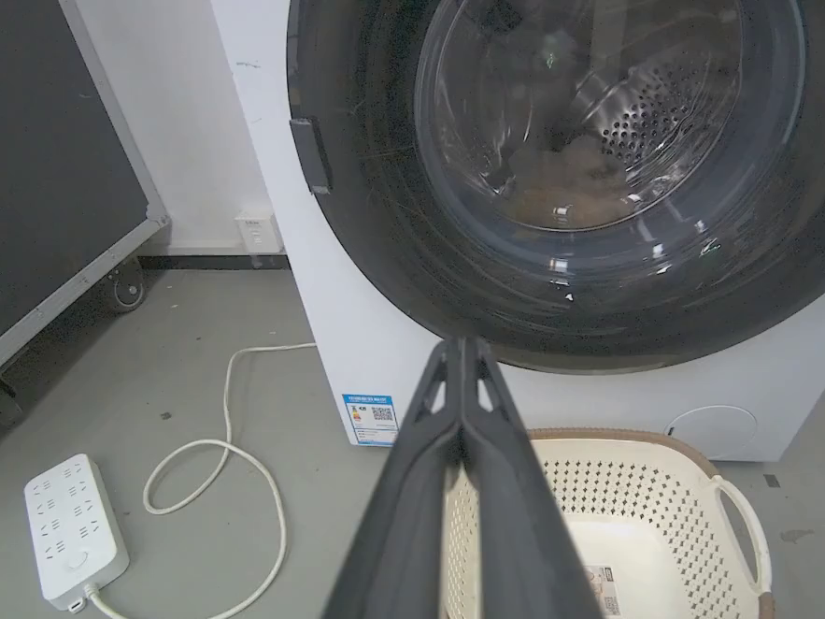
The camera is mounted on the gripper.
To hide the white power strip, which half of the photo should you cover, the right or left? left
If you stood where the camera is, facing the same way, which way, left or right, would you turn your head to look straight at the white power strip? left
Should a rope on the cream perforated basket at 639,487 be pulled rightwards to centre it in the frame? no
